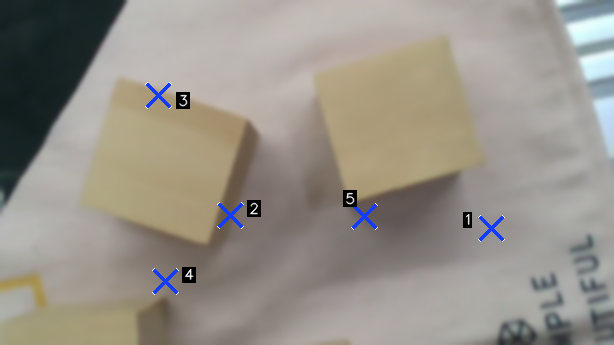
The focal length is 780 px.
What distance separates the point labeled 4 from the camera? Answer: Approx. 0.393 m.
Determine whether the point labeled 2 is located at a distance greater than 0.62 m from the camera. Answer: No.
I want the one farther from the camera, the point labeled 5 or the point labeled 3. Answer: The point labeled 5.
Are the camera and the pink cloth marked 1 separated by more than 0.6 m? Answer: No.
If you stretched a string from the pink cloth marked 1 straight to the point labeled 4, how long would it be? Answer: Approx. 0.166 m.
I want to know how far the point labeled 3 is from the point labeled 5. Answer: Approx. 0.120 m.
